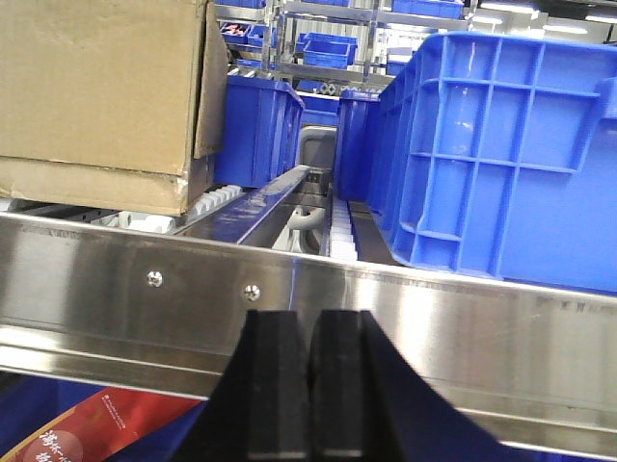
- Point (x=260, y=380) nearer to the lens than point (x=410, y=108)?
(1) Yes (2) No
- 1
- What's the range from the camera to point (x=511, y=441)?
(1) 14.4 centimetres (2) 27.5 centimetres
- 2
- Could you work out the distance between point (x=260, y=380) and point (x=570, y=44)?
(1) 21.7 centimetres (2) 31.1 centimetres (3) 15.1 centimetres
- 2
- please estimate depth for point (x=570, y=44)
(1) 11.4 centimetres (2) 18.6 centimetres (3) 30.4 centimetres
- 3
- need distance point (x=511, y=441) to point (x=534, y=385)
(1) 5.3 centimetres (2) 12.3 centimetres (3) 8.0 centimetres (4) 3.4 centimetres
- 4
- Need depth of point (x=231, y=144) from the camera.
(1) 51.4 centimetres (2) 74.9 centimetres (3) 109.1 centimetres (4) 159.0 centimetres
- 2
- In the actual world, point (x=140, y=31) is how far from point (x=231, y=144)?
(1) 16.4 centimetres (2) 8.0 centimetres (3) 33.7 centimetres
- 3
